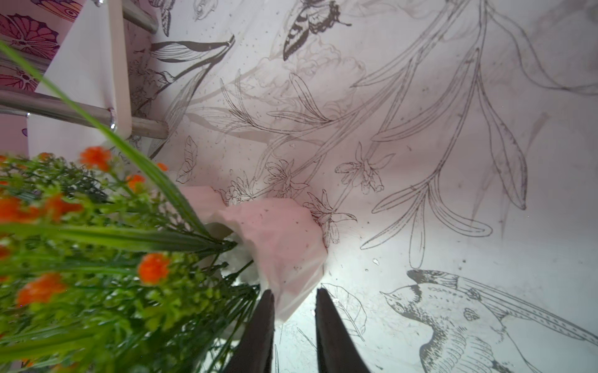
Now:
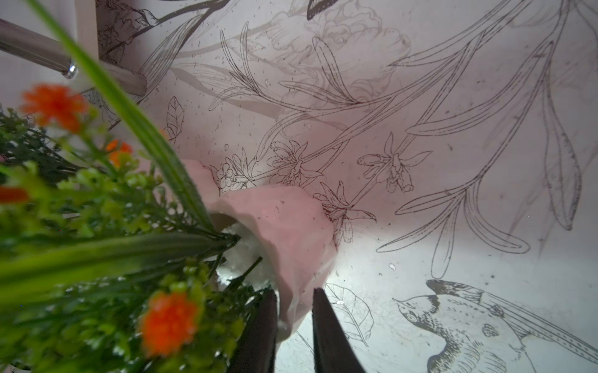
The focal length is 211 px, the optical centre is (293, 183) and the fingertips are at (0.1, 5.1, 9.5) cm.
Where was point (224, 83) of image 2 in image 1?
[225, 119]
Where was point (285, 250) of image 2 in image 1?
[265, 247]
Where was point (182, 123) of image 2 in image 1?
[196, 156]
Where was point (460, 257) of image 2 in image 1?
[433, 246]
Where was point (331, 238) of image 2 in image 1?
[320, 241]
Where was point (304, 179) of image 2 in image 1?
[294, 191]
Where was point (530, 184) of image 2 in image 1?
[482, 171]
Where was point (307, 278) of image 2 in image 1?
[289, 271]
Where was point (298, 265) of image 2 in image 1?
[278, 259]
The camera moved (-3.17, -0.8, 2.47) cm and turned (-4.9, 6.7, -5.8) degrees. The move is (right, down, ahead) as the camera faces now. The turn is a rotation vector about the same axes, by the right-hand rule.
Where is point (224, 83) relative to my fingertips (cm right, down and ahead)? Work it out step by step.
In image 1: (225, 119)
Lens distortion: small
With the camera's turn undone = (225, 119) rotated by (4.9, -6.7, 5.8) degrees = (202, 87)
Disparity in x = 202 − 224 = -22 px
Pixels from centre = 202 − 293 = -91 px
Depth = (focal length × move right − pixels from centre × move ahead) ÷ disparity = (211 × (-3.17) − (-91) × 2.47) ÷ (-22) = (-668.87 − (-224.77)) ÷ (-22) = -444.1 ÷ (-22) = 20.2 cm
Right of the camera ≈ -6.6 cm
Down from the camera ≈ -8.9 cm
Offset = (right, down, depth) − fingertips = (-6.6, -8.9, 20.2) − (0.1, 5.1, 9.5) = (-6.7, -14.0, 10.7) cm
Is that point where the fingertips would close? no
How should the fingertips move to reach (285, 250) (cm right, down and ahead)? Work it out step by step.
In image 1: (265, 247)
Lens distortion: small
With the camera's turn undone = (265, 247) rotated by (4.9, -6.7, 5.8) degrees = (235, 225)
Disparity in x = 235 − 285 = -50 px
Pixels from centre = 235 − 293 = -58 px
Depth = (focal length × move right − pixels from centre × move ahead) ÷ disparity = (211 × (-3.17) − (-58) × 2.47) ÷ (-50) = (-668.87 − (-143.26)) ÷ (-50) = -525.61 ÷ (-50) = 10.5 cm
Right of the camera ≈ -0.4 cm
Down from the camera ≈ 3.1 cm
Offset = (right, down, depth) − fingertips = (-0.4, 3.1, 10.5) − (0.1, 5.1, 9.5) = (-0.5, -2.0, 1.0) cm
Is that point where the fingertips would close? no
